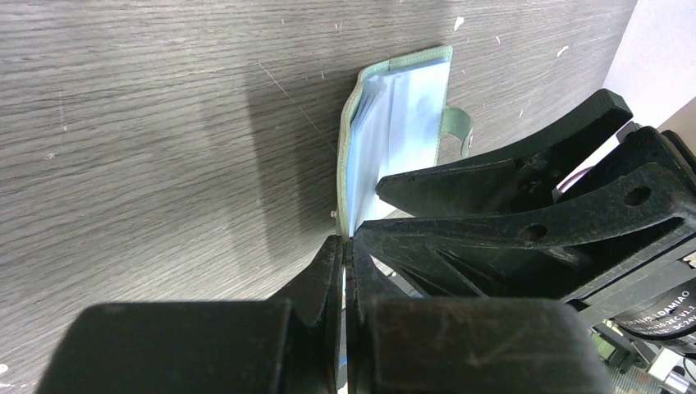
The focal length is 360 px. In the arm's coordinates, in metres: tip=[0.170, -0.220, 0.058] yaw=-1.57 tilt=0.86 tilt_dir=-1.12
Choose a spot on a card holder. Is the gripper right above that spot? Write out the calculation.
Card holder: pixel (402, 115)
Where the gripper would land: (275, 201)
Gap right in the picture ≈ 0.087 m
Gap up in the picture ≈ 0.028 m
Picture right, in the arm's axes = (cos(yaw), sin(yaw)) = (cos(-1.57), sin(-1.57)) = (0.001, -1.000)
Picture up, in the arm's axes = (-sin(yaw), cos(yaw)) = (1.000, 0.001)
Move = gap right * picture right + gap up * picture up = 0.087 * (0.001, -1.000) + 0.028 * (1.000, 0.001) = (0.028, -0.087) m
Goal = tip + move = (0.170, -0.220) + (0.028, -0.087) = (0.198, -0.307) m
Distance to move = sqrt(0.028^2 + (-0.087)^2) = 0.091 m
Lined up (within 0.02 m)? 0.091 >= 0.02, so no
